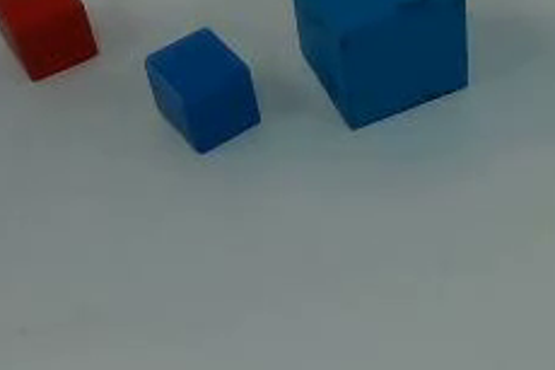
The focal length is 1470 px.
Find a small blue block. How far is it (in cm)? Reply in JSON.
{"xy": [203, 88], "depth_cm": 52.7}
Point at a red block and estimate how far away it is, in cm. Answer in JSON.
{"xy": [44, 20], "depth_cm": 55.8}
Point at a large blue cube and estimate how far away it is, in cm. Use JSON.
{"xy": [380, 20], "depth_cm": 51.3}
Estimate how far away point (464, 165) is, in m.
0.531
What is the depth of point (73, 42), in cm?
57.2
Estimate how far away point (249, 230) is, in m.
0.518
